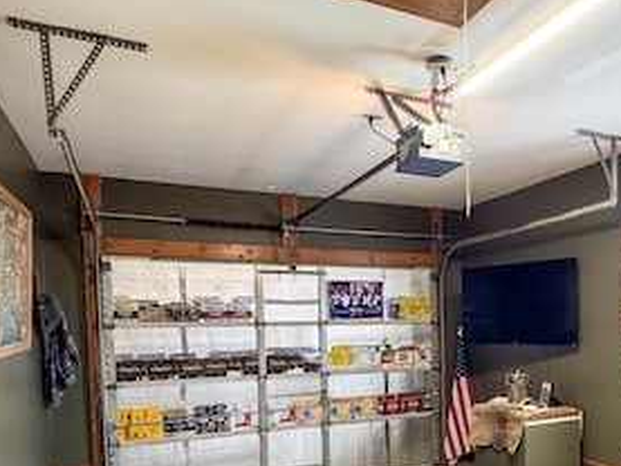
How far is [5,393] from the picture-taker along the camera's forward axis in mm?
3663

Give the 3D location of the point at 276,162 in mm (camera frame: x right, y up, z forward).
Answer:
(-185, 501, 5008)

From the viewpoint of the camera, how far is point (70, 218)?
5737 millimetres

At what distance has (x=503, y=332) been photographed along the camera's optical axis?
533 cm

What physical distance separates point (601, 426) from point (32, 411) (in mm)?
4142

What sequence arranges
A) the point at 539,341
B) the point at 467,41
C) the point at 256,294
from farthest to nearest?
the point at 256,294
the point at 539,341
the point at 467,41

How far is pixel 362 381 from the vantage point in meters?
6.02

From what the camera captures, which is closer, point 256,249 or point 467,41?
point 467,41

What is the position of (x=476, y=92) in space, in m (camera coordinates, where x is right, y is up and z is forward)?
(0.94, 0.75, 3.34)

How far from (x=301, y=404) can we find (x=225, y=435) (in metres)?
0.75

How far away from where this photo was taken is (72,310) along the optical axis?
5.60 meters

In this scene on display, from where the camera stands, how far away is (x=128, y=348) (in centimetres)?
559

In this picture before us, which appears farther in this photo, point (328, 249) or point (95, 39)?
point (328, 249)

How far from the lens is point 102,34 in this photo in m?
3.06

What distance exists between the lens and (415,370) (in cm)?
619

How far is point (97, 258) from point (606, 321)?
4238 mm

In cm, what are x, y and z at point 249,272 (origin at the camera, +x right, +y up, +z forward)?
(-49, -41, 591)

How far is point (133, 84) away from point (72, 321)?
2.70 metres

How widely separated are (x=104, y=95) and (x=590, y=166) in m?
3.40

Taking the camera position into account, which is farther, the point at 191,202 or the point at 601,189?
the point at 191,202

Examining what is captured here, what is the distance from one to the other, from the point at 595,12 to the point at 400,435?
471 centimetres

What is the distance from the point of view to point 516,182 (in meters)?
5.40

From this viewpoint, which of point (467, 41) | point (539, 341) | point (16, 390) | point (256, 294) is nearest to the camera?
point (467, 41)
